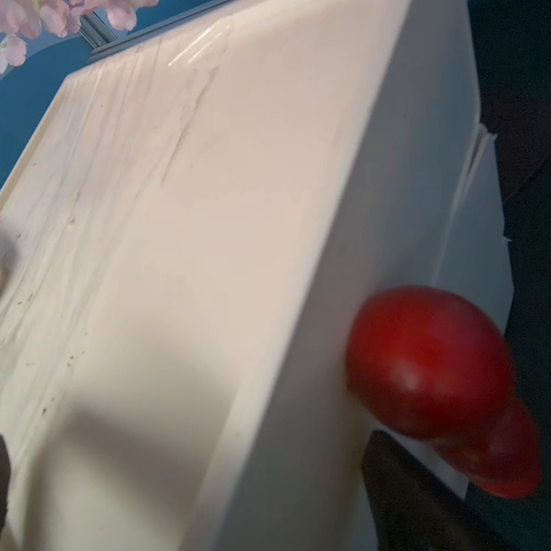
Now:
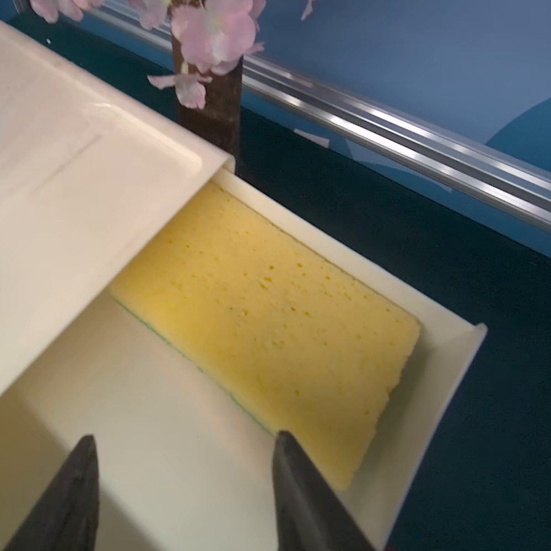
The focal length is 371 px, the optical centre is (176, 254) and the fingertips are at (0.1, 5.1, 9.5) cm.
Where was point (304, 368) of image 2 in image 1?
out of view
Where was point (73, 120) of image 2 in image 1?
[177, 80]
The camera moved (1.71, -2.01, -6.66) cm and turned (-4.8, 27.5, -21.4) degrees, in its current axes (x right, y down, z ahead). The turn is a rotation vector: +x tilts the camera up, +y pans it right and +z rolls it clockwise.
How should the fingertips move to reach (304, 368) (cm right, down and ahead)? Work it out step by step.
Same point in image 1: out of view, so can't triangulate
Depth ≈ 16.8 cm
Right of the camera ≈ 5.8 cm
Down from the camera ≈ 4.8 cm
Offset = (right, down, depth) - fingertips = (5.8, 4.8, 16.8) - (0.1, 5.1, 9.5) = (5.7, -0.3, 7.3) cm
If I closed now, would that point be between the fingertips? no
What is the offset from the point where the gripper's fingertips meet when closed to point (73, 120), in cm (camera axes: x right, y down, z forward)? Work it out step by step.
Same point in image 1: (177, 80)
Lens distortion: small
Without the rotation = (177, 80) rotated by (4.8, -27.5, 21.4) degrees = (68, 4)
Parallax in y = 4 - 120 = -116 px
Pixels from centre = 4 - 254 = -250 px
Depth = (focal length · move down - pixels from centre · move ahead) / parallax = (371 · (-2.01) - (-250) · (-6.66)) / (-116) = (-745.71 - 1665) / (-116) = -2410.71 / (-116) = 20.8 cm
Right of the camera ≈ -5.8 cm
Down from the camera ≈ -7.0 cm
Offset = (right, down, depth) - fingertips = (-5.8, -7.0, 20.8) - (0.1, 5.1, 9.5) = (-5.9, -12.1, 11.3) cm
If I closed now, would that point be between the fingertips? no
